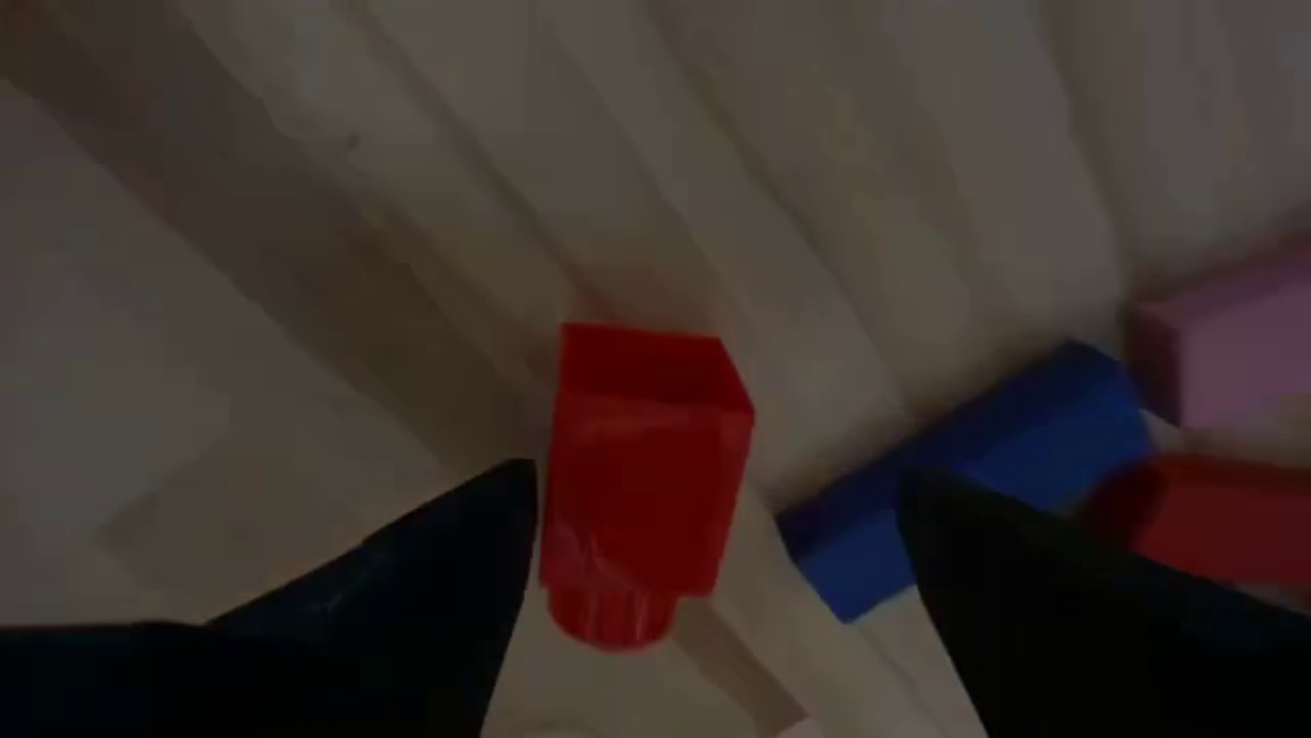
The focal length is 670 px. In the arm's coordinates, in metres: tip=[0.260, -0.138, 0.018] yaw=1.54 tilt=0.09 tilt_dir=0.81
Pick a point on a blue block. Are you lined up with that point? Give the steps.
Blue block: pixel (1039, 437)
Where the gripper would land: (727, 487)
Offset right in the picture ~ 0.068 m
Offset up in the picture ~ -0.005 m, after correcting for the viewing angle (in raw pixels, the point is above the landing spot)
Picture right, in the arm's axes = (cos(yaw), sin(yaw)) = (cos(1.54), sin(1.54)) = (0.031, 1.000)
Picture up, in the arm's axes = (-sin(yaw), cos(yaw)) = (-1.000, 0.031)
Move = offset right * picture right + offset up * picture up = 0.068 * (0.031, 1.000) + (-0.005) * (-1.000, 0.031) = (0.007, 0.068) m
Goal = tip + move = (0.260, -0.138) + (0.007, 0.068) = (0.267, -0.070) m
Length of the move = sqrt(0.007**2 + 0.068**2) = 0.068 m
Lined up (within 0.02 m)? 0.068 >= 0.02, so no
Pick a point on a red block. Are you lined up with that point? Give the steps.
Red block: pixel (652, 402)
Where the gripper would land: (727, 487)
Offset right in the picture ~ -0.012 m
Offset up in the picture ~ 0.016 m
Picture right, in the arm's axes = (cos(yaw), sin(yaw)) = (cos(1.54), sin(1.54)) = (0.031, 1.000)
Picture up, in the arm's axes = (-sin(yaw), cos(yaw)) = (-1.000, 0.031)
Move = offset right * picture right + offset up * picture up = -0.012 * (0.031, 1.000) + 0.016 * (-1.000, 0.031) = (-0.016, -0.012) m
Goal = tip + move = (0.260, -0.138) + (-0.016, -0.012) = (0.244, -0.150) m
Length of the move = sqrt((-0.016)**2 + (-0.012)**2) = 0.02000 m
Lined up (within 0.02 m)? 0.02000 >= 0.02, so no
